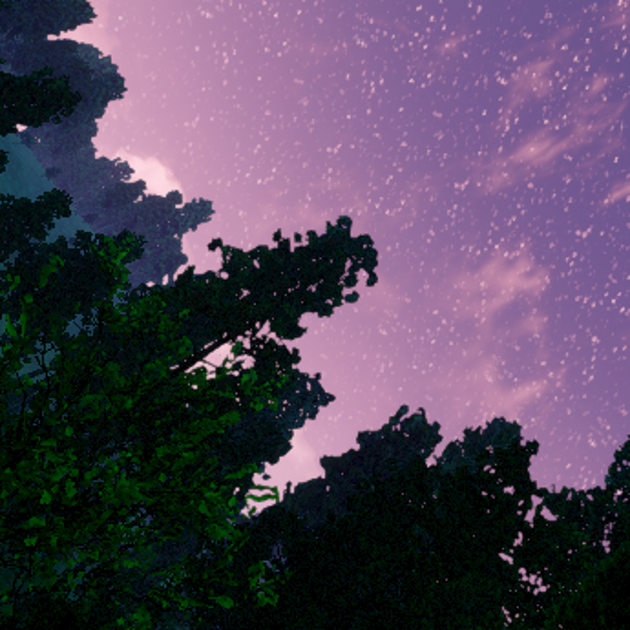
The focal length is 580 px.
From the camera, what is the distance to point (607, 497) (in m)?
53.9

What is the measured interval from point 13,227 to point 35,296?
52.2ft

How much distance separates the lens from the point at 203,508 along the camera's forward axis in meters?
11.3

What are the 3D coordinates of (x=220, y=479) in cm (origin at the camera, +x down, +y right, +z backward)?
(1905, -1014, -6839)

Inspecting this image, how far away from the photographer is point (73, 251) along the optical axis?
288 ft

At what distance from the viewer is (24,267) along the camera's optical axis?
7310 centimetres

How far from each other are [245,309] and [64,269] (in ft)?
80.2

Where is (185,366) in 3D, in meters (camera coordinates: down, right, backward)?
(6.04, -13.51, -67.92)

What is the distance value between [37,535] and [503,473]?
52843mm

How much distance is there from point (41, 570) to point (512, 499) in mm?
51351

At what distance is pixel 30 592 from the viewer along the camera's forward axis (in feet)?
39.8

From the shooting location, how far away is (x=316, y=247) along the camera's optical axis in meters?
79.0

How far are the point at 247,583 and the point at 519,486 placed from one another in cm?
2826

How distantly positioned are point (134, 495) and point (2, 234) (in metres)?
83.4

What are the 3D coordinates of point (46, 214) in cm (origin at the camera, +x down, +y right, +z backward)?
(-1263, -3408, -8617)

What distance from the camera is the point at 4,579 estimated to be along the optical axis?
2376 inches

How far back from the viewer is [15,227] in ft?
277

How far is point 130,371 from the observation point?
3154 inches
